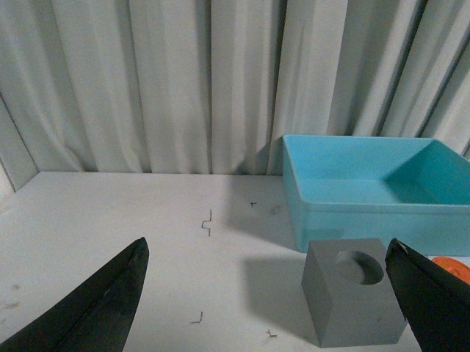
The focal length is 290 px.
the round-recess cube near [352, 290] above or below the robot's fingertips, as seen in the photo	below
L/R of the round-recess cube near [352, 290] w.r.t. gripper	right
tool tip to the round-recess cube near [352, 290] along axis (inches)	4.9
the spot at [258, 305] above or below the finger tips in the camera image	below
